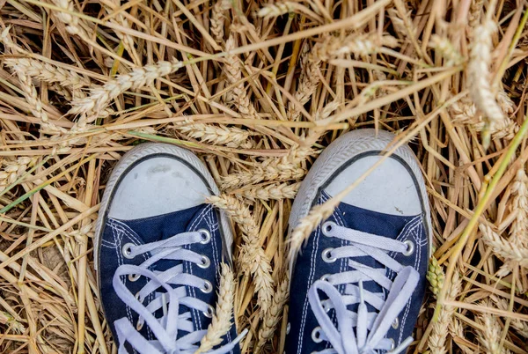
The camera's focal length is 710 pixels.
[request] In this image, is the white rubber toe cap at (157, 189) over 100 cm away from the camera? Return JSON.
[reply] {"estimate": false}
[request] In this image, is point (377, 268) over 110 cm away from the camera? Return JSON.
[reply] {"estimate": false}
[request] In this image, is point (122, 203) over 30 cm away from the camera? Return JSON.
[reply] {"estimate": true}
[request] In this image, is point (154, 170) over 22 cm away from the camera? Return JSON.
[reply] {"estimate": true}
[request] In this image, is point (65, 233) over 40 cm away from the camera? Return JSON.
[reply] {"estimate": true}
